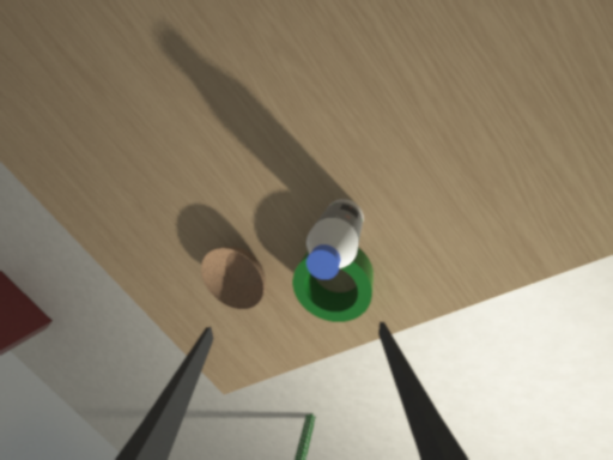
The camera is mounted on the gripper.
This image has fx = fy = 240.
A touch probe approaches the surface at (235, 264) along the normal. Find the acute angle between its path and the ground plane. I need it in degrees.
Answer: 90
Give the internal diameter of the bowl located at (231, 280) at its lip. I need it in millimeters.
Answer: 115
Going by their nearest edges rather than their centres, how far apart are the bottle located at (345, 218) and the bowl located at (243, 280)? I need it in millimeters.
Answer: 119
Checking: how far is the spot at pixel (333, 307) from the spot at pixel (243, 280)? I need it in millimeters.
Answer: 175
